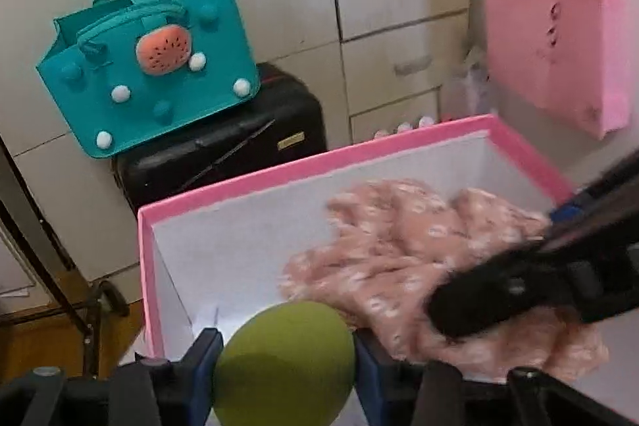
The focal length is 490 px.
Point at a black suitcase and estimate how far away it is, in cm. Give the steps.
Position in the image: (278, 126)
Endpoints: (113, 165), (317, 100)
Apparent size = sqrt((317 - 113)**2 + (165 - 100)**2) = 214 px
Actual size ~ 35.1 cm
Depth = focal length * actual size / apparent size = 490 * 35.1 / 214 = 80.4 cm
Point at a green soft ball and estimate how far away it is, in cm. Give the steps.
Position in the image: (285, 369)
Endpoints: (214, 376), (353, 376)
Apparent size = 353 - 214 = 139 px
Actual size ~ 3.9 cm
Depth = focal length * actual size / apparent size = 490 * 3.9 / 139 = 13.7 cm
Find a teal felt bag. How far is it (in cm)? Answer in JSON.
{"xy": [136, 66], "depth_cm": 66.1}
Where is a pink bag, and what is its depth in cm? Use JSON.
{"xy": [553, 12], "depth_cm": 69.0}
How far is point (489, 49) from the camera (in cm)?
88.2
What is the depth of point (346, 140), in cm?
114.0
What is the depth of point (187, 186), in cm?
77.3
